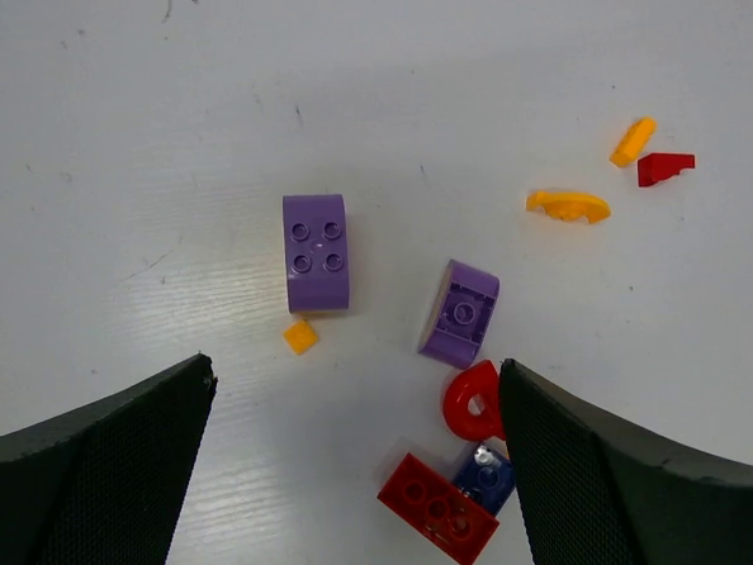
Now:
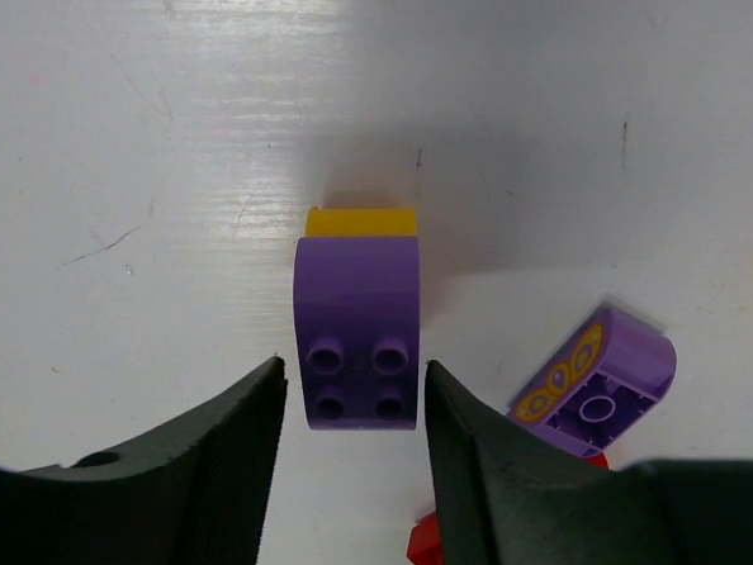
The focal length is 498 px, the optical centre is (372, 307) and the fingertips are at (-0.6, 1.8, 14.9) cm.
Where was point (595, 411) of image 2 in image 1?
[463, 314]
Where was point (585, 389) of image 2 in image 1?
[450, 296]
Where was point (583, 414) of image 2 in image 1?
[457, 318]
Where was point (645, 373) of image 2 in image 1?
[482, 282]
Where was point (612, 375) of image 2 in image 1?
[462, 284]
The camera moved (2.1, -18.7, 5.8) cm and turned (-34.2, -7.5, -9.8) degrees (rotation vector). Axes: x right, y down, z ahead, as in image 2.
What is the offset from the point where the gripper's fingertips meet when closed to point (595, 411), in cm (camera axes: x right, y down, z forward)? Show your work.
Match in image 1: (463, 314)
Lens distortion: small
With the camera's turn undone = (463, 314) rotated by (34.2, 7.5, 9.8) degrees = (585, 2)
Disparity in y = 2 - 411 = -409 px
Pixels from centre = 2 - 307 = -305 px
Depth = (focal length * move down - pixels from centre * move ahead) / disparity = (498 * (-18.7) - (-305) * 5.8) / (-409) = (-9312.6 - (-1769)) / (-409) = -7543.6 / (-409) = 18.4 cm
Right of the camera = (x - centre x) * depth / focal length = (595 - 372) * 18.4 / 498 = 8.2 cm
Down from the camera = (y - centre y) * depth / focal length = (411 - 307) * 18.4 / 498 = 3.8 cm
Offset = (right, down, depth) - fingertips = (8.2, 3.8, 18.4) - (-0.6, 1.8, 14.9) = (8.8, 2.0, 3.5) cm
Between the fingers? no
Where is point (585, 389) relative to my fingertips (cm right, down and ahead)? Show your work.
Match in image 1: (450, 296)
Lens distortion: small
With the camera's turn undone = (450, 296) rotated by (34.2, 7.5, 9.8) degrees = (577, -27)
Disparity in y = -27 - 389 = -416 px
Pixels from centre = -27 - 307 = -334 px
Depth = (focal length * move down - pixels from centre * move ahead) / disparity = (498 * (-18.7) - (-334) * 5.8) / (-416) = (-9312.6 - (-1937.2)) / (-416) = -7375.4 / (-416) = 17.7 cm
Right of the camera = (x - centre x) * depth / focal length = (585 - 372) * 17.7 / 498 = 7.6 cm
Down from the camera = (y - centre y) * depth / focal length = (389 - 307) * 17.7 / 498 = 2.9 cm
Offset = (right, down, depth) - fingertips = (7.6, 2.9, 17.7) - (-0.6, 1.8, 14.9) = (8.2, 1.1, 2.8) cm
Between the fingers? no
